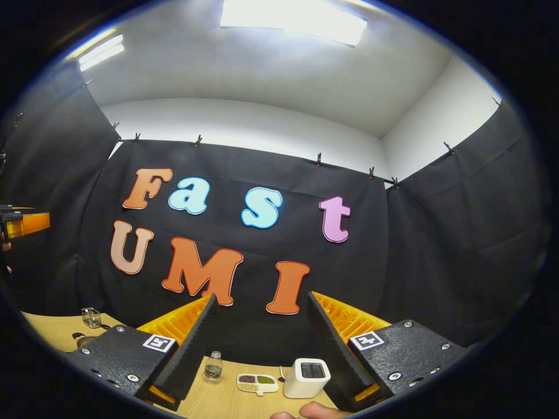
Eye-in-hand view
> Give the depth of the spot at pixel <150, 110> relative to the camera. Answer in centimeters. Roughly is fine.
~165 cm
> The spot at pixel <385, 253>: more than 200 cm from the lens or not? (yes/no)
no
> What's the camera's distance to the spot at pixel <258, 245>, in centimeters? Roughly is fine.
~79 cm
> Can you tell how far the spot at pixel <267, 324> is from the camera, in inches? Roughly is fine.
~26 in
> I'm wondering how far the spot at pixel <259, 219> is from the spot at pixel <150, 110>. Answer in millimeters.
~2316 mm
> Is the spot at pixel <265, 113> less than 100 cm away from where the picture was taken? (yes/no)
no
